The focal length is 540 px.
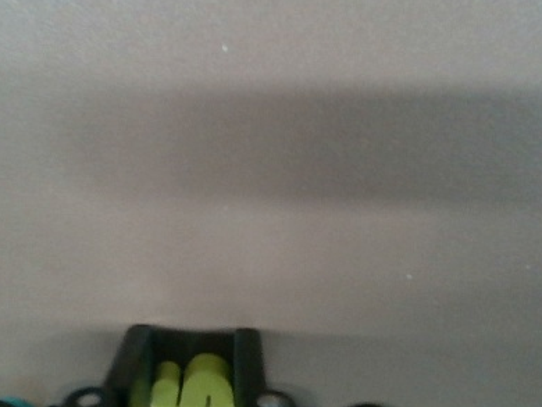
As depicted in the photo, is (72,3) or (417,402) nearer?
(72,3)

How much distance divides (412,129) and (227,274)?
0.06m

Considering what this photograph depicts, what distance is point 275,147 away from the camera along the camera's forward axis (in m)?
0.14

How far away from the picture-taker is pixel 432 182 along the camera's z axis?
14.7 cm

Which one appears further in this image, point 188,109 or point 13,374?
point 13,374

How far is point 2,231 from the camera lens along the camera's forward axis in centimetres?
14.7

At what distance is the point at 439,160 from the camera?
0.475 ft

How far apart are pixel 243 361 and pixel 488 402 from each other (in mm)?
78

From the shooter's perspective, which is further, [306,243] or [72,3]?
[306,243]

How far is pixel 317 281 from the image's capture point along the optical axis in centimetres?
15.4

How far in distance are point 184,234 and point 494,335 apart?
0.305 feet

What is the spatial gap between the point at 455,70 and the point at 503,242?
50 mm

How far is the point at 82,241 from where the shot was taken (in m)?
0.15

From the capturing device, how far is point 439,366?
0.16 metres

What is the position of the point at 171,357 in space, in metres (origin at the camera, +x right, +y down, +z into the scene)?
(-0.029, 0.045, 0.160)

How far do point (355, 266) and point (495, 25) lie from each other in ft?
0.24

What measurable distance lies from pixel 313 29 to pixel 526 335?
0.10 m

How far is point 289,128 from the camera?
141 mm

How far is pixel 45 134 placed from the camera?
0.456 feet

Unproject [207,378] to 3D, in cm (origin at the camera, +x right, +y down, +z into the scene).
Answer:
(-1.7, 4.7, 14.8)

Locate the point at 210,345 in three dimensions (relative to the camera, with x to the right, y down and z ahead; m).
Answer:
(-0.018, 0.041, 0.159)
